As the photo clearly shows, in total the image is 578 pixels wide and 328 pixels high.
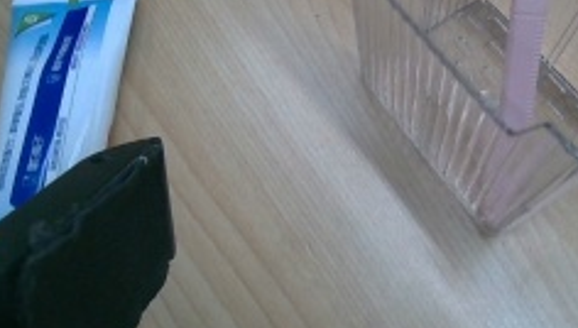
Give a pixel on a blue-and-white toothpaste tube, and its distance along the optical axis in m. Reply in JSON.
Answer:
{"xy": [57, 104], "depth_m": 0.231}

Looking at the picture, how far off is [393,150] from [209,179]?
0.264ft

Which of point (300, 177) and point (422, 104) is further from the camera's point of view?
point (300, 177)

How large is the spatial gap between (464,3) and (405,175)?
0.093m

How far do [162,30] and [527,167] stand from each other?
0.194 metres

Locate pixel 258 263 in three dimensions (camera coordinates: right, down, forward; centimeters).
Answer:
(-1.1, 4.0, 22.3)

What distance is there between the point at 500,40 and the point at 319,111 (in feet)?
0.311

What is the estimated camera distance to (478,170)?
17.4 centimetres

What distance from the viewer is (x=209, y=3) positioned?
272 mm

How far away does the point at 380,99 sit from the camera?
0.236 metres

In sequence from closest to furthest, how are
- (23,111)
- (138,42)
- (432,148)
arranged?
(432,148)
(23,111)
(138,42)

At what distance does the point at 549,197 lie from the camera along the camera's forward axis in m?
0.148

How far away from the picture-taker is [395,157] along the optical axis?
230mm

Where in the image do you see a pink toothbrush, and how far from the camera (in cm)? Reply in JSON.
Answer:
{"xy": [527, 15], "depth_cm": 17.3}

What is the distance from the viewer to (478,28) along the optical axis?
0.246 metres

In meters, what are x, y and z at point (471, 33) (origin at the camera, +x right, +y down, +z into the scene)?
(0.089, -0.064, 0.246)

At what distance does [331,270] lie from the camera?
21.8cm

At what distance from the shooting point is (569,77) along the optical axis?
22.9 centimetres

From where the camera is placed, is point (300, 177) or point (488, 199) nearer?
point (488, 199)
